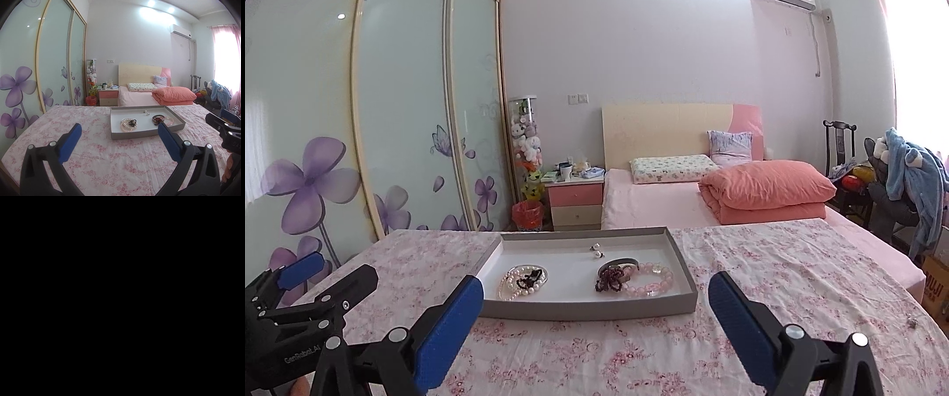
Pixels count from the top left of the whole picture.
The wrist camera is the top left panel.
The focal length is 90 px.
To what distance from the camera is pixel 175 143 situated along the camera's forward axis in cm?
6.5

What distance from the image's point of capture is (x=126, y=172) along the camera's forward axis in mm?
180

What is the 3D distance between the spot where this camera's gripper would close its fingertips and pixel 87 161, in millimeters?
188

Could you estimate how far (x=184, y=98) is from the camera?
3.918 ft

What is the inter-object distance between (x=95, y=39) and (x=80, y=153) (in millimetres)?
2463

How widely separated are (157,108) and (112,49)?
2075mm

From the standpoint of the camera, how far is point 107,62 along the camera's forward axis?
2191mm

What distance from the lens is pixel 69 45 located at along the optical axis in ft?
3.98

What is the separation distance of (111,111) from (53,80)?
1021 mm

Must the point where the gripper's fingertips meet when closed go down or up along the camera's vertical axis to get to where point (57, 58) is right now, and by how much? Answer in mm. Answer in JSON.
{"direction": "up", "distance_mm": 599}

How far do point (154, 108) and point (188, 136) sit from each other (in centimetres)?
26.2

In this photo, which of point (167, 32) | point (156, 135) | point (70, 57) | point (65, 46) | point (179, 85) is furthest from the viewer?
point (179, 85)

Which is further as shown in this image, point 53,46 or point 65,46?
point 65,46

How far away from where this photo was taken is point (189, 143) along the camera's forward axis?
5.8 cm

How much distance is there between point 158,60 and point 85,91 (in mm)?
2132

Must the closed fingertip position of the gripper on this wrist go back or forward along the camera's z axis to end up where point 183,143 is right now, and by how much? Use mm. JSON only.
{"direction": "back", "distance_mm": 70}

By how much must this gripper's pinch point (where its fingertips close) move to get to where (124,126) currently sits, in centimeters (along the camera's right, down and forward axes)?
(1.9, 8.0, 23.9)

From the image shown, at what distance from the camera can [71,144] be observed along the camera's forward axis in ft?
0.25

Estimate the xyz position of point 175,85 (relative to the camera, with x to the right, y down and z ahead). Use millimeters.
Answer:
(1711, -407, 2486)

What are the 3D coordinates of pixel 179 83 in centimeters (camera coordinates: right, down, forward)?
(189.4, -48.5, 247.7)

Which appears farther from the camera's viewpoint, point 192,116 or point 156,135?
point 192,116

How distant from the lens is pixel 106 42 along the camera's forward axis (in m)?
2.01

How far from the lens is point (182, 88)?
1.33 m

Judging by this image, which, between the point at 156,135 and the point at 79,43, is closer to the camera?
the point at 156,135

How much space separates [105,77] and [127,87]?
0.63 meters

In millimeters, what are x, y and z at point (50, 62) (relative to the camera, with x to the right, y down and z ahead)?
(-880, -451, 850)

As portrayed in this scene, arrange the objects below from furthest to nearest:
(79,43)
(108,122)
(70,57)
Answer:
1. (79,43)
2. (70,57)
3. (108,122)
